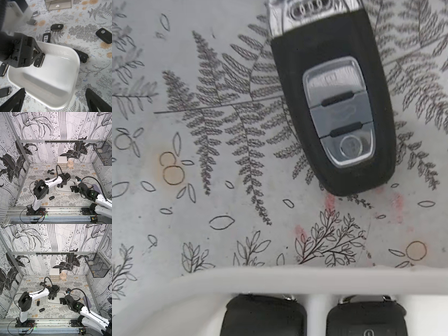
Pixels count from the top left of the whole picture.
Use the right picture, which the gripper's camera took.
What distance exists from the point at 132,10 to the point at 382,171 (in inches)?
4.72

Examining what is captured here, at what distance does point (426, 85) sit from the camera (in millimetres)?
145

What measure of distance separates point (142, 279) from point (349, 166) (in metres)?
0.102

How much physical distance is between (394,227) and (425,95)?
0.052 metres

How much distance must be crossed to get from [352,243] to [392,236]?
1.7 cm

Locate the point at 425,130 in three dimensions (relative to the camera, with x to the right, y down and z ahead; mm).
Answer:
(60, -15, 144)

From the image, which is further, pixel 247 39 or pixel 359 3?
pixel 247 39

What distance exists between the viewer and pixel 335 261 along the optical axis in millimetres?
151

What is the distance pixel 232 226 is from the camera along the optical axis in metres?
0.164

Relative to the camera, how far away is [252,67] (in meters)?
0.164

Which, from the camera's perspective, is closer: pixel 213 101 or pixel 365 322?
pixel 365 322

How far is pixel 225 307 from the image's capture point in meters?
0.159

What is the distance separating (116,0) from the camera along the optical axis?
18.0 cm

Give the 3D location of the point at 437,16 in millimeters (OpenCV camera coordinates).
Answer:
(64, -57, 146)

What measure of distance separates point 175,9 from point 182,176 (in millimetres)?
63

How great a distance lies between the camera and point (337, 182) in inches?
5.48

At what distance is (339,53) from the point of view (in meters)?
0.140

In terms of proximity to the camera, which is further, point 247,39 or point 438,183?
point 247,39

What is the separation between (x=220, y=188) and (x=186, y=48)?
5.5 centimetres

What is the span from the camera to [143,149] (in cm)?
17.5

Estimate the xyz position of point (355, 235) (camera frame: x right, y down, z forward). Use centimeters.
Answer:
(3.2, 2.7, 14.9)
